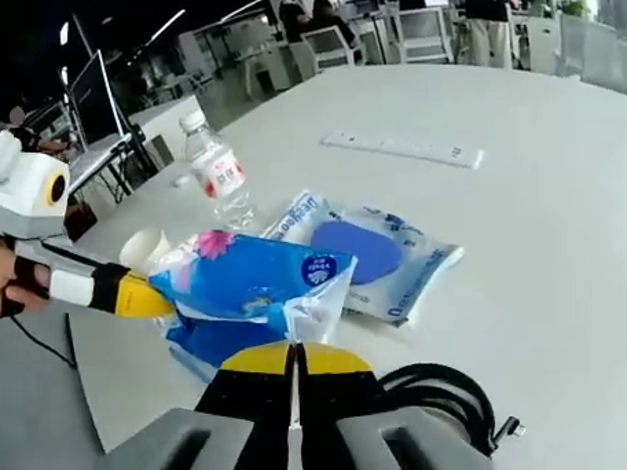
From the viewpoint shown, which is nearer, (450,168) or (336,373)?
(336,373)

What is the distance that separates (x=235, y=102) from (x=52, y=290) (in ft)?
15.652

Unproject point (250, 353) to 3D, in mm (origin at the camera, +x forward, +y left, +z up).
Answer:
(97, 22, -43)

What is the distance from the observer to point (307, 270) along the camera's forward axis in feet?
0.541

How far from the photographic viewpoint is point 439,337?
216 mm

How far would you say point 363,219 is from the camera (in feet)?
1.104

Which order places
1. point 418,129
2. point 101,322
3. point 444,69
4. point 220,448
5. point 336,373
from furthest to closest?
point 444,69
point 418,129
point 101,322
point 336,373
point 220,448

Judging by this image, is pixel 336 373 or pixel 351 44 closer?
pixel 336 373

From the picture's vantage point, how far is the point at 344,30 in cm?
241.9

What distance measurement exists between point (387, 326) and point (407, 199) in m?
0.174

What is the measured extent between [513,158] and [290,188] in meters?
0.351

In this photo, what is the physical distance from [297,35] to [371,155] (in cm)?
317.9

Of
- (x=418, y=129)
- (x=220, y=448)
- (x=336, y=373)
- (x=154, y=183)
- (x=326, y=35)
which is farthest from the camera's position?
(x=326, y=35)

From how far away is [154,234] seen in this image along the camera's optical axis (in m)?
0.323

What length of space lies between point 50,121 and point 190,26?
2973 mm

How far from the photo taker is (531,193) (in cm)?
28.9

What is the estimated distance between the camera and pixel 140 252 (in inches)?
12.84

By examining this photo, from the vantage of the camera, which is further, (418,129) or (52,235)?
(418,129)

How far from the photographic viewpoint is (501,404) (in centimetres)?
15.5

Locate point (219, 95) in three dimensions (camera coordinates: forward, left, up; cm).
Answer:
(450.1, 163.5, 245.8)

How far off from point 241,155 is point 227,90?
4.763 m

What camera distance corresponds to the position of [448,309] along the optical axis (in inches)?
9.07

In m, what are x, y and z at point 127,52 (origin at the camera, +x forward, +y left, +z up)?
(3.465, 3.145, 3.097)
